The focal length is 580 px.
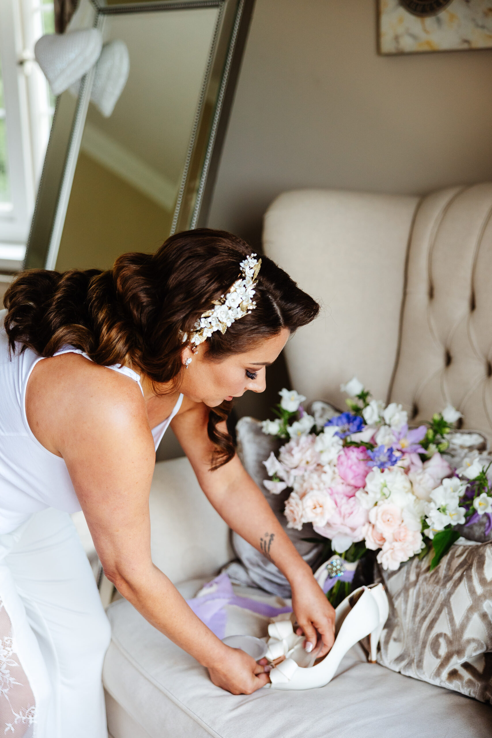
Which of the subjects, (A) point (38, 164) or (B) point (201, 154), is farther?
(A) point (38, 164)

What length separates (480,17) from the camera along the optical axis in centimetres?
176

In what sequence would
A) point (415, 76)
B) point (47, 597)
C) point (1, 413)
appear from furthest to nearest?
1. point (415, 76)
2. point (47, 597)
3. point (1, 413)

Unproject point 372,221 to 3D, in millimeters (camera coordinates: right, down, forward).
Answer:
(392, -459, 1788)

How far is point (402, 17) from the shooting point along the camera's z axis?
188cm

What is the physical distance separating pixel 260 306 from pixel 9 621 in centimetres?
80

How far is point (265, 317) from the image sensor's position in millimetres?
1034

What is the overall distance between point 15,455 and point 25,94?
286 centimetres

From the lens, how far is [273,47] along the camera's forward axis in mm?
2189

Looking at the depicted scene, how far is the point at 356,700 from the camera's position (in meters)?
1.10

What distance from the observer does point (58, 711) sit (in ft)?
4.00

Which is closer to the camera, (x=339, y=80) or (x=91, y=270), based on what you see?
(x=91, y=270)

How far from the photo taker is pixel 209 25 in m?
2.07

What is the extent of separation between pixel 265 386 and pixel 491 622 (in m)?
0.62

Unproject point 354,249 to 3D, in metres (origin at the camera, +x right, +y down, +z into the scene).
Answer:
(0.34, -0.37, 1.77)

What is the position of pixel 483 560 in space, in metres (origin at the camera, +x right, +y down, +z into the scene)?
(0.47, 0.38, 1.13)

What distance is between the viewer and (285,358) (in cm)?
183

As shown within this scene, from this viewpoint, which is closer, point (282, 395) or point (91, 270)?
point (91, 270)

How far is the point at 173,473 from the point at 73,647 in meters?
0.52

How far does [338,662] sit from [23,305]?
0.94 meters

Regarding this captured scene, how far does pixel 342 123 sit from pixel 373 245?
23.3 inches

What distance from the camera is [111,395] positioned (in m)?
0.94

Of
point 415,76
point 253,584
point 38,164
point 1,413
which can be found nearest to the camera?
point 1,413
